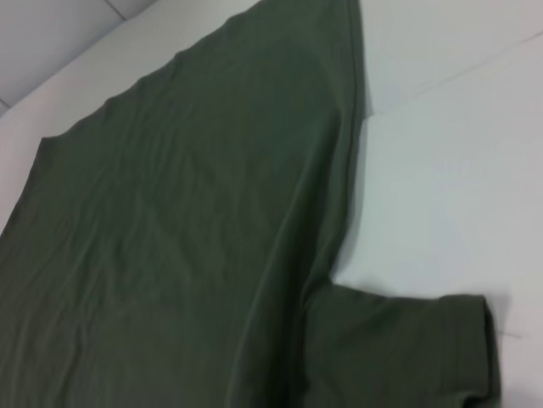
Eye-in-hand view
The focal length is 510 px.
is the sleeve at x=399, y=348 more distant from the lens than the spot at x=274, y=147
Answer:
No
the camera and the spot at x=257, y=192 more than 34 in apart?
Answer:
No
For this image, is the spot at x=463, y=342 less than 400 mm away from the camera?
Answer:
Yes
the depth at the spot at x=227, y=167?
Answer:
In camera coordinates, the spot at x=227, y=167 has a depth of 43 cm.
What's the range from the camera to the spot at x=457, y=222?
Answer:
The camera sees the spot at x=457, y=222 at a depth of 26 cm.
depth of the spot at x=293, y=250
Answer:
The camera sees the spot at x=293, y=250 at a depth of 31 cm.
